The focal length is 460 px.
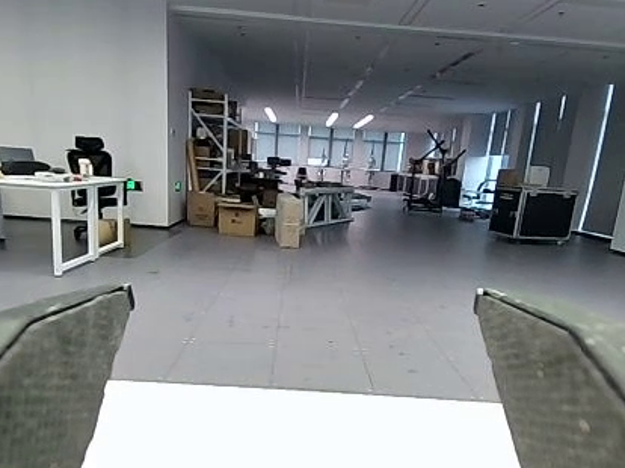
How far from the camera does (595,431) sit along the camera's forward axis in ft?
0.203

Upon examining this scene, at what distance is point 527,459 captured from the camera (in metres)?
0.078

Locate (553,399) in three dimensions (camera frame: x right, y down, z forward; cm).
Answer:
(3.8, 2.6, 7.0)

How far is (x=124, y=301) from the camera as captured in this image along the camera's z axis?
0.407ft

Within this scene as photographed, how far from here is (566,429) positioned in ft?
0.221

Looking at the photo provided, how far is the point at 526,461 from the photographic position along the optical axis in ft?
0.260

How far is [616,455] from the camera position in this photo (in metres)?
0.059

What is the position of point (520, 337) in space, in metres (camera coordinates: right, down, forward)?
(0.038, 0.019, 0.083)

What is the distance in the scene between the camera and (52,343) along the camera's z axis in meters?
0.069

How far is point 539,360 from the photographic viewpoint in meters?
0.074

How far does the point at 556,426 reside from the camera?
0.229ft
